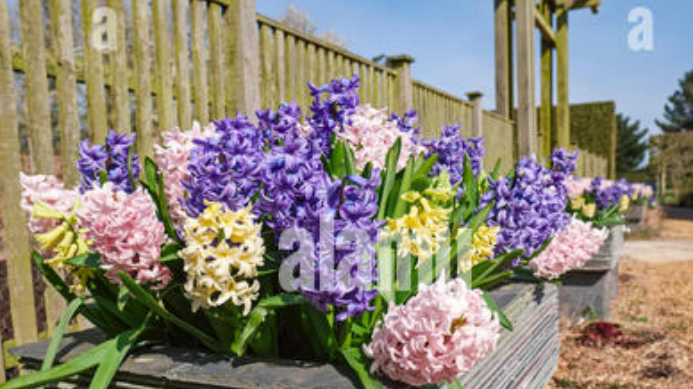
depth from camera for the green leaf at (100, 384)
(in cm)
The green leaf at (100, 384) sits 92.4 cm from the camera.
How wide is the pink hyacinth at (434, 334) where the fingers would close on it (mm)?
From the image, the width of the pink hyacinth at (434, 334) is estimated at 91 mm.
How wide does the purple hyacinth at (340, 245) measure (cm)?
The purple hyacinth at (340, 245) is roughly 9.1 cm across.
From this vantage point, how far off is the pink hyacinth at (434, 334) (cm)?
In this image, the depth of the pink hyacinth at (434, 334) is roughly 84.5 cm.
